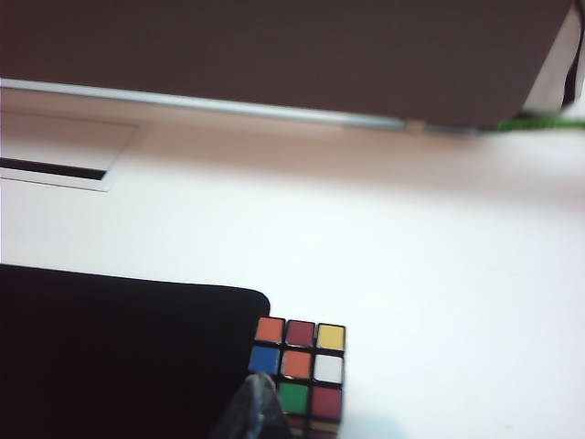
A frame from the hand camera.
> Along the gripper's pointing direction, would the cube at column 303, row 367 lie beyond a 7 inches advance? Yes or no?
No.
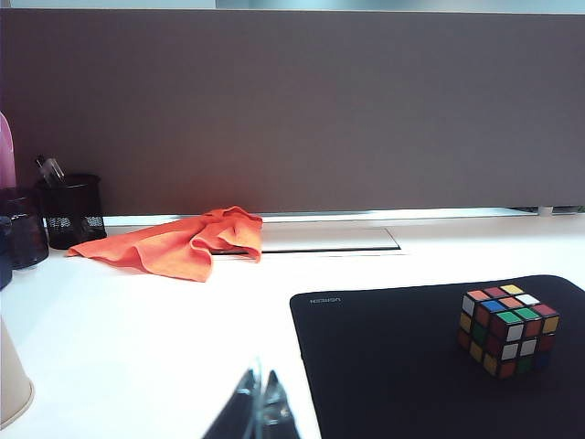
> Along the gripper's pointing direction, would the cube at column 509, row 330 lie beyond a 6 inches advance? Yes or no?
Yes.
